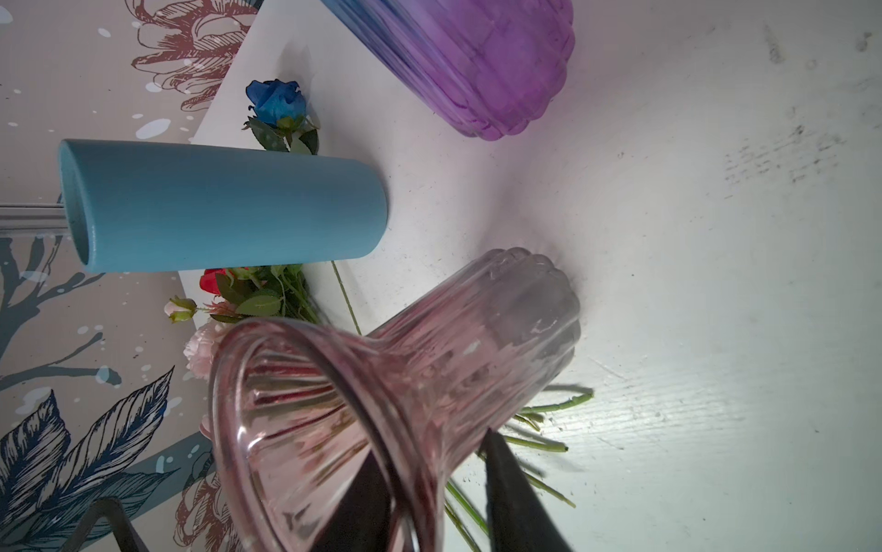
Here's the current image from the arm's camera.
### If rows were numbered upward starting from the bottom edge, which of the blue rose seen at (277, 98) or the red rose seen at (209, 280) would be in a higher-numbered row?
the blue rose

### Gripper's leading side when heading for the matte blue cylindrical vase, camera view: left or right?
left

### Measuring distance in pixels from the image's bottom edge, which of the blue rose seen at (277, 98) or the matte blue cylindrical vase is closer?
the matte blue cylindrical vase

### Which wording, farther from or closer to, turns 'the matte blue cylindrical vase is ___ the lens than the red rose seen at (209, 280)' into a correct statement?
closer to

